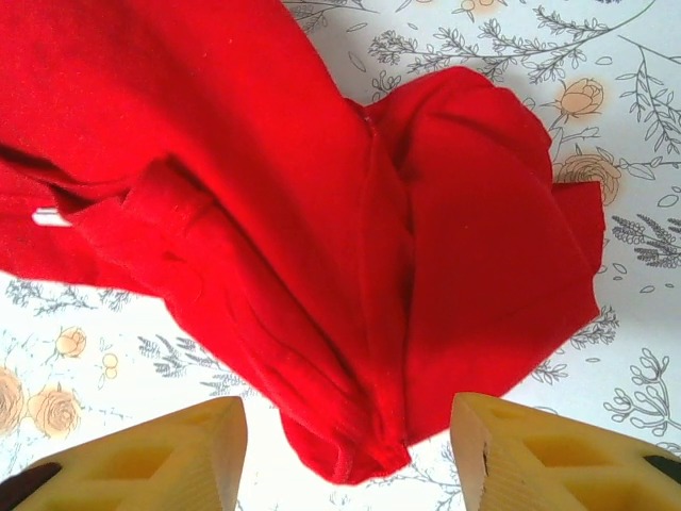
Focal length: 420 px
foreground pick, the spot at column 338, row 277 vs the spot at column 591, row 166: The spot at column 338, row 277
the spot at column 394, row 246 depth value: 16.4 centimetres
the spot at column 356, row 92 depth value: 20.9 centimetres
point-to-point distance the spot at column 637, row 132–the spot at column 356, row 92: 13.1 centimetres
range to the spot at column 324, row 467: 17.9 centimetres
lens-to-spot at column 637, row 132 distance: 18.6 centimetres
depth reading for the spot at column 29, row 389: 22.7 centimetres
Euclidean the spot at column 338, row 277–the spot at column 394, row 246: 2.5 centimetres
